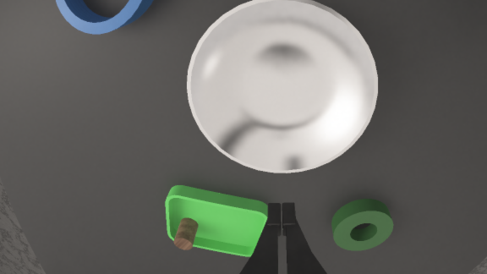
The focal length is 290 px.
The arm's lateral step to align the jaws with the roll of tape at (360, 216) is 8.7 centimetres to the right.
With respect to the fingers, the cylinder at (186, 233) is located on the left.
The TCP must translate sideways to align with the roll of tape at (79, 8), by 16.9 centimetres to the left.
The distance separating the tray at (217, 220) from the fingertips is 20.9 centimetres.
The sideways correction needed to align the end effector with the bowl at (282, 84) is 0.3 centimetres to the right.
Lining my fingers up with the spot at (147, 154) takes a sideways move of 13.6 centimetres to the left.
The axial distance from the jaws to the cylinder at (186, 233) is 10.6 centimetres.
